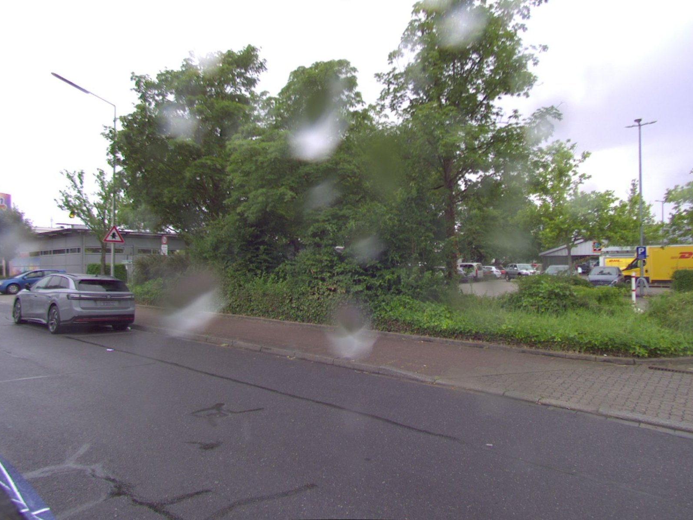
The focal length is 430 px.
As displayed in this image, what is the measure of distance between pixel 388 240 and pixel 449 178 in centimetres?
242

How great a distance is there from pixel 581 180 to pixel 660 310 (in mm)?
21297

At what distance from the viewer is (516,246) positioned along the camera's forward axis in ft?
198

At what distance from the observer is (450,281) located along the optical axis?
10733 mm

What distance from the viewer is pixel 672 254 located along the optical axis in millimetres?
29413

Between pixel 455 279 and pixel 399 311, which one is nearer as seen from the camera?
pixel 399 311

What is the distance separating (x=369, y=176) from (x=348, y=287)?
4244mm

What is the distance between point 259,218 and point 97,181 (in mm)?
25237

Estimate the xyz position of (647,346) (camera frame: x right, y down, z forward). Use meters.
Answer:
(4.68, 1.30, 6.69)

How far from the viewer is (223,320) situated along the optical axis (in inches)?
511

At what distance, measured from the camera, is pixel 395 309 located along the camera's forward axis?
9711 millimetres

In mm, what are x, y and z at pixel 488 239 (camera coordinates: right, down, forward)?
(17349, -2420, 52640)

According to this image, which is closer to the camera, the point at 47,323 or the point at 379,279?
the point at 379,279

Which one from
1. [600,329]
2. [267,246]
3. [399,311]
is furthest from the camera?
[267,246]

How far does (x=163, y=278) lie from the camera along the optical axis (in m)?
19.4

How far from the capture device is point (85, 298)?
429 inches

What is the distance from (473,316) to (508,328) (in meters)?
1.24

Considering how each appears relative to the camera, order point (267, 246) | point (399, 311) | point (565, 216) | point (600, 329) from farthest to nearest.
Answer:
point (565, 216) → point (267, 246) → point (399, 311) → point (600, 329)

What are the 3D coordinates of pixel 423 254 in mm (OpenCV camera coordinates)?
(1952, -143, 10947)

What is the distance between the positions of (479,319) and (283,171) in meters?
7.39

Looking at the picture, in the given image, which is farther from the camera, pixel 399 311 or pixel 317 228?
pixel 317 228

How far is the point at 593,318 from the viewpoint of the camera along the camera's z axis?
827 cm

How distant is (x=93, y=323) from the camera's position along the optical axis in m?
11.0
